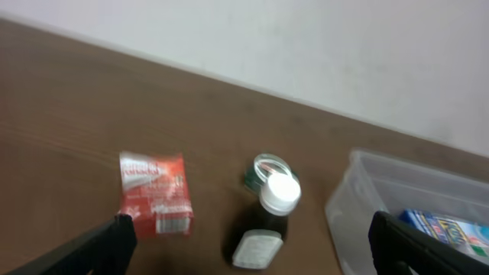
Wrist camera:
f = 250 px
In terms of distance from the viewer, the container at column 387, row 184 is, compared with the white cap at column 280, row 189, farther.
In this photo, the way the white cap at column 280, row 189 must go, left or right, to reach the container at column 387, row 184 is right.
